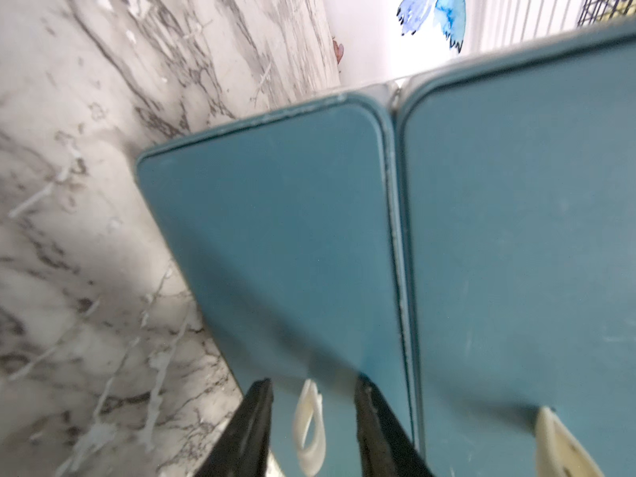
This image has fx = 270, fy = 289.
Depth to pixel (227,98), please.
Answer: Approximately 5.2 in.
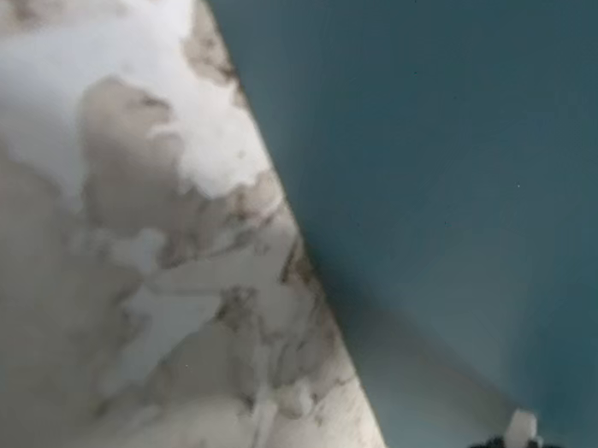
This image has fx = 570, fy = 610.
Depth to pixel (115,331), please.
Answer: Approximately 2.9 in.
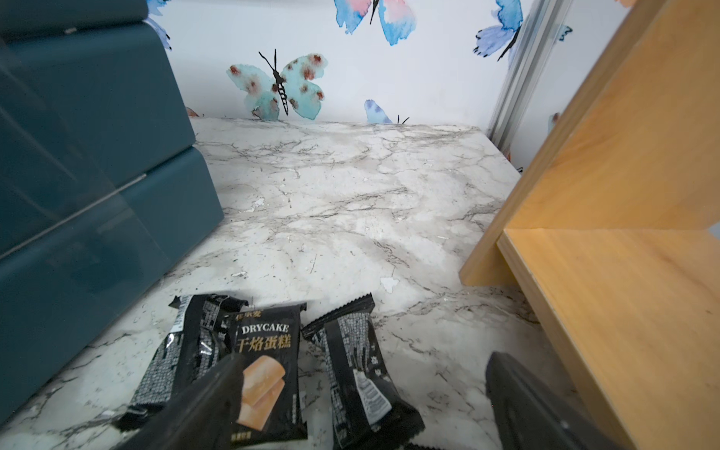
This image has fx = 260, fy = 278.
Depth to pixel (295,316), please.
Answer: Approximately 6.8 in.
